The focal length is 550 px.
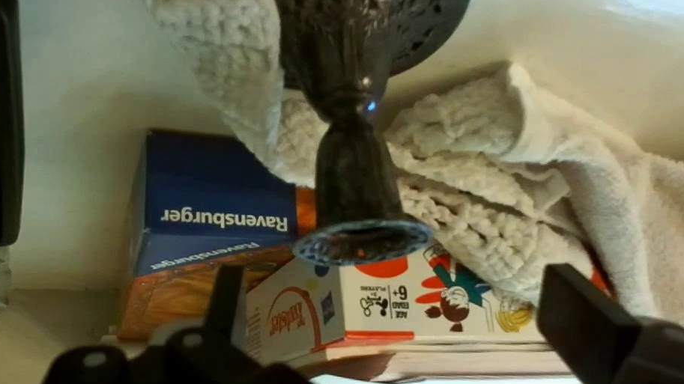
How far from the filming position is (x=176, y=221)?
0.24m

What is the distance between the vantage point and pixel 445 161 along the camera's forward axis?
24.3 centimetres

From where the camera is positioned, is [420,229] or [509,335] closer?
[420,229]

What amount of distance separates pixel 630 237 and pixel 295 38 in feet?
0.57

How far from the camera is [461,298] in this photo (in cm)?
26.0

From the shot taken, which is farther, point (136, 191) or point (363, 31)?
point (136, 191)

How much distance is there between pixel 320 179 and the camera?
163mm

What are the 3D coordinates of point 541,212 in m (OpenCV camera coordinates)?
(0.087, 0.009, 0.251)

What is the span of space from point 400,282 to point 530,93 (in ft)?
0.31

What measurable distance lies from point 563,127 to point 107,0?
17.5 centimetres

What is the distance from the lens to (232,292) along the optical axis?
134 mm

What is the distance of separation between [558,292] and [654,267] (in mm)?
164

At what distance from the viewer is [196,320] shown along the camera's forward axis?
412 mm

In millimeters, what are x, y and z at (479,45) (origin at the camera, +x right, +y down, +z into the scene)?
(53, -57, 222)

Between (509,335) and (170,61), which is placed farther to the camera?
(509,335)

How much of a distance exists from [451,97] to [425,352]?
0.12 meters

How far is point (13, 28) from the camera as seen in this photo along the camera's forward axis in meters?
0.12

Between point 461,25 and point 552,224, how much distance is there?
10.5 centimetres

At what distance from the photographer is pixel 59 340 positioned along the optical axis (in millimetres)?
462

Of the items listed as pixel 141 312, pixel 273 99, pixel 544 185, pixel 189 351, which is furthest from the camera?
pixel 141 312

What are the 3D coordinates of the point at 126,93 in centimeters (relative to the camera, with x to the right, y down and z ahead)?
(-9.0, -4.1, 22.5)

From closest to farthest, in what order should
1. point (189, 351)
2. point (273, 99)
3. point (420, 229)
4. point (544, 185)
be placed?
point (189, 351), point (420, 229), point (273, 99), point (544, 185)

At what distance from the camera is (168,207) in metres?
0.24
